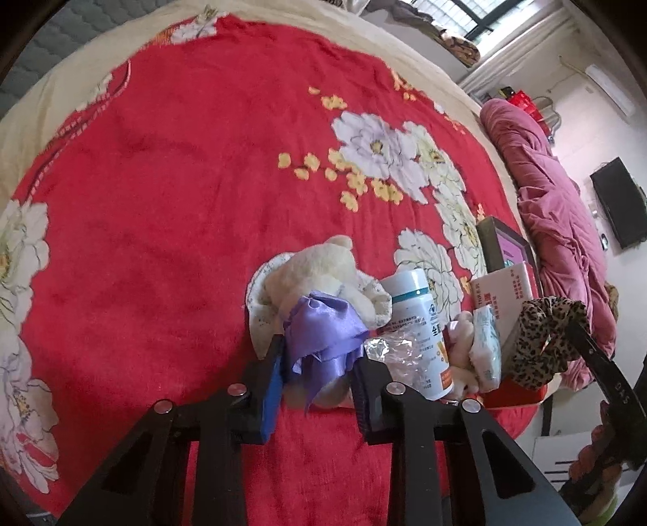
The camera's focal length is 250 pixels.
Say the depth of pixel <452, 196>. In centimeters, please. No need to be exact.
~36 cm

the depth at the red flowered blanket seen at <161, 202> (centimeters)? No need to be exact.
~15 cm

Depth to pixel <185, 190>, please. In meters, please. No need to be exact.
~0.16 m

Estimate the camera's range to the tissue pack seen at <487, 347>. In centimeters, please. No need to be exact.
~18 cm

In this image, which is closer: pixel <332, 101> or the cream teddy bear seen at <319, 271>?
The cream teddy bear seen at <319, 271>

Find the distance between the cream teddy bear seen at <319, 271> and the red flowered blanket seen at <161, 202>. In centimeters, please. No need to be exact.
~13 cm

